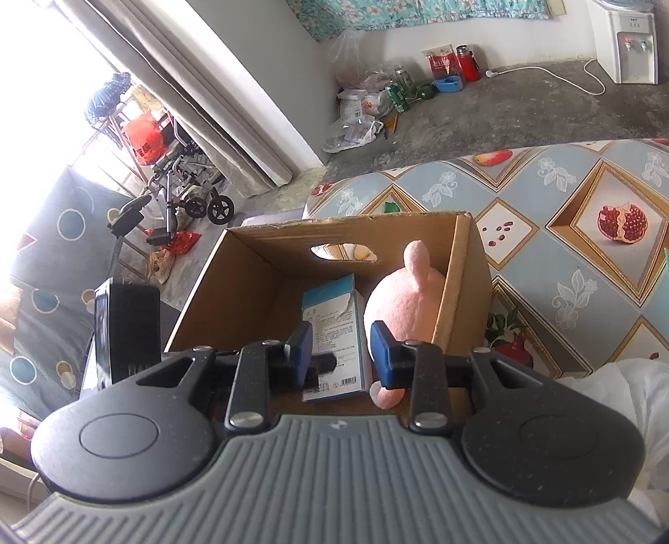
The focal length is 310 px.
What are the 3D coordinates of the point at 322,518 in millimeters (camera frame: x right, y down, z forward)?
(-3, 39, 34)

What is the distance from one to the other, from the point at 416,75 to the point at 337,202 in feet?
4.795

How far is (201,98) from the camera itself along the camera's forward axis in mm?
1254

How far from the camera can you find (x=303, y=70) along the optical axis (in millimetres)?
1446

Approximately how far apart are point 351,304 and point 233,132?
139.7 centimetres

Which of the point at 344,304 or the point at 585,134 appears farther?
the point at 585,134

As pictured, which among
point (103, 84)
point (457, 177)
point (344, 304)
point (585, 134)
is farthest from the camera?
point (103, 84)

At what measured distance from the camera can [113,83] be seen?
140.5cm

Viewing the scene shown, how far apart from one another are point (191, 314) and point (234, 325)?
2.54 inches

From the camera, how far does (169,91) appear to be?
3.912 ft

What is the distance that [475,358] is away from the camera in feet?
0.265

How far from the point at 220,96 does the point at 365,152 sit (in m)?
0.779

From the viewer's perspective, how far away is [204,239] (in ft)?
6.273

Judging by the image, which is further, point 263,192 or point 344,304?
point 263,192

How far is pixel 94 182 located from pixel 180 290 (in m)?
1.181

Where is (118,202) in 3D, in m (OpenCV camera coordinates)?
(-1.732, -0.420, 1.974)

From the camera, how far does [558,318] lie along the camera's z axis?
242mm

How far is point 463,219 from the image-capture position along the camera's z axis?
0.215 meters

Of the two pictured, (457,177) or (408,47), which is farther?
(408,47)

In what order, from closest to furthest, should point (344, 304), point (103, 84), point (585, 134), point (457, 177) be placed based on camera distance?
point (344, 304) < point (457, 177) < point (585, 134) < point (103, 84)

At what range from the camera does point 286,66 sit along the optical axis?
1.347m

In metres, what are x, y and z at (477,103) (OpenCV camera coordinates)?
(0.648, -0.721, 1.251)

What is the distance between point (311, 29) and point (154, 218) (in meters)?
1.660
